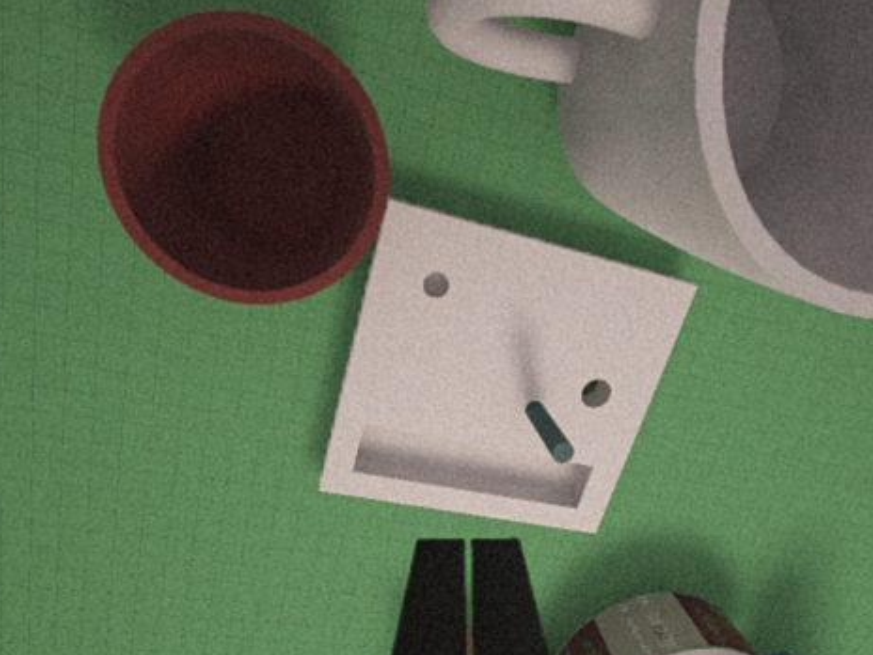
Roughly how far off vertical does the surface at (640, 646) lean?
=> 0 degrees.
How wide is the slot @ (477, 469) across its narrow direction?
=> 1.7 centimetres.
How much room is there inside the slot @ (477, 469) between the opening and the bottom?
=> 0.8 centimetres.
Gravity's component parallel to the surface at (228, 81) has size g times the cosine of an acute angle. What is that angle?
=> 12 degrees.
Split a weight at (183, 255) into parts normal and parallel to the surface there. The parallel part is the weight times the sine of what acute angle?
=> 85 degrees.
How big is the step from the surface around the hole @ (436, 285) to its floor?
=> 0.5 centimetres.
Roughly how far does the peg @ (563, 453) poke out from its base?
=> 2.8 centimetres.
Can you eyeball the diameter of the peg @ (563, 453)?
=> 0.6 centimetres.
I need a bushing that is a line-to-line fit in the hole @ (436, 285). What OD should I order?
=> 0.8 centimetres.
